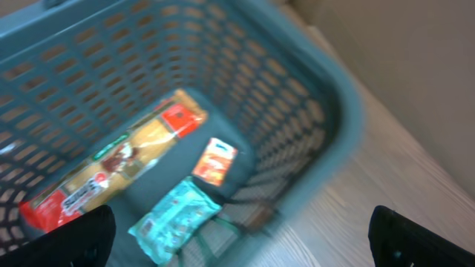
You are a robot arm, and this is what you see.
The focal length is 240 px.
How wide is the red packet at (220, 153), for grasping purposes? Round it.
Around 5 centimetres, I'd say.

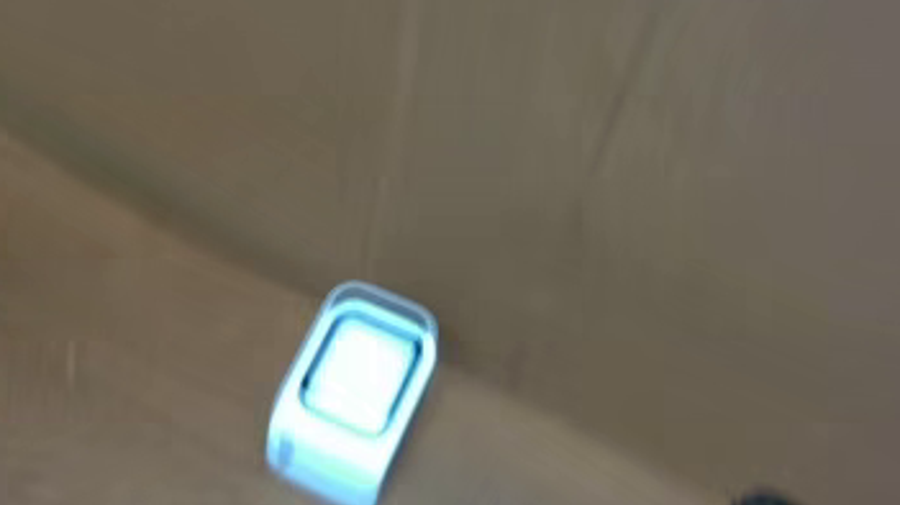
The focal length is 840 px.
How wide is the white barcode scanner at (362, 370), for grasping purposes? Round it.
Around 10 centimetres, I'd say.

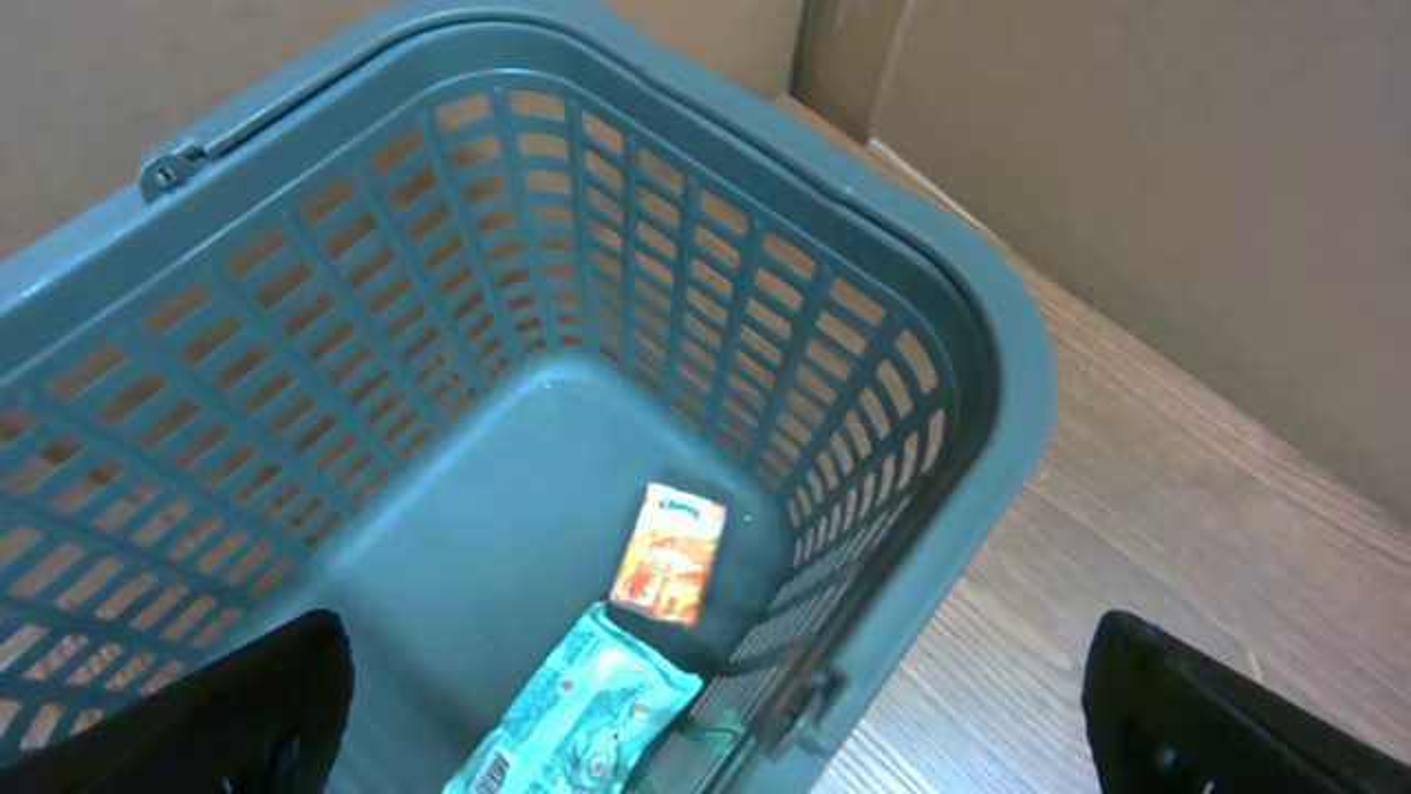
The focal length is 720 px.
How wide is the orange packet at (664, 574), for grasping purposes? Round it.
Around 5 centimetres, I'd say.

